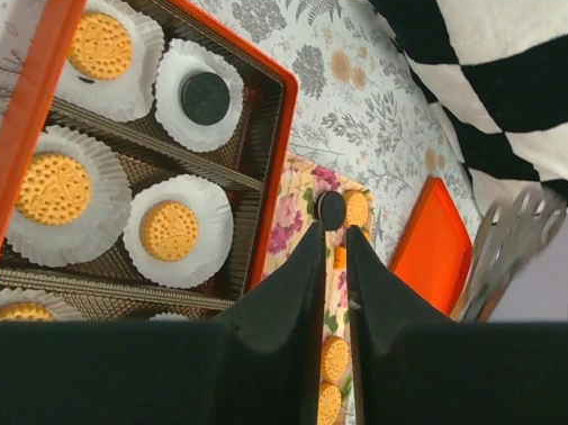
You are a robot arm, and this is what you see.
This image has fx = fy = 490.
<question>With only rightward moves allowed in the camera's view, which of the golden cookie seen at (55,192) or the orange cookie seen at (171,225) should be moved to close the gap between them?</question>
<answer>The golden cookie</answer>
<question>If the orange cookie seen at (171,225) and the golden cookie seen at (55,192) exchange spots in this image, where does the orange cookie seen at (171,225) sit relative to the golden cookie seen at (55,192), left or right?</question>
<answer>Left</answer>
